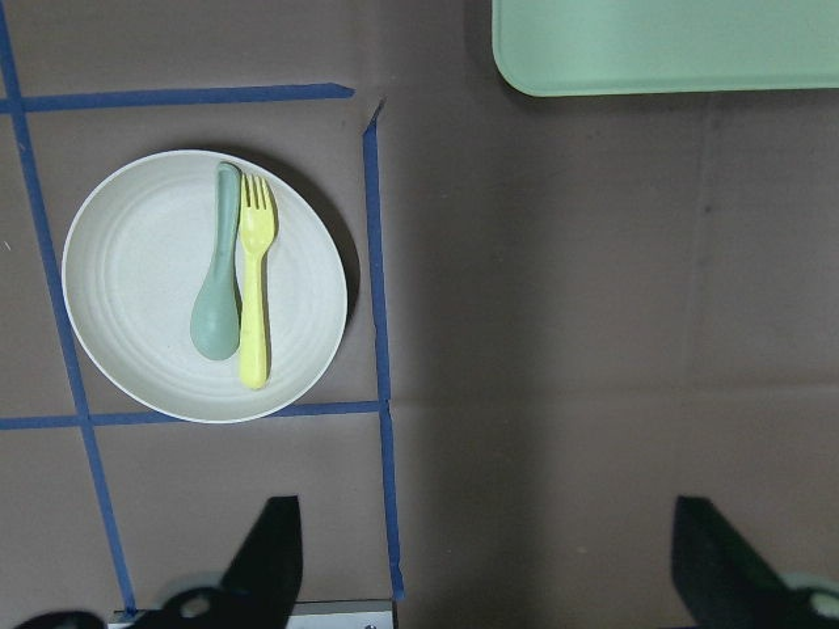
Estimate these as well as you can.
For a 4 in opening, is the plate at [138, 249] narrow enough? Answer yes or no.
no
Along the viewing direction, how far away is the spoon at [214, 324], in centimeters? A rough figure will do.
46 cm
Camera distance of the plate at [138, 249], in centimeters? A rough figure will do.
45 cm
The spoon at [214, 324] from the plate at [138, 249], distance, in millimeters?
78 mm
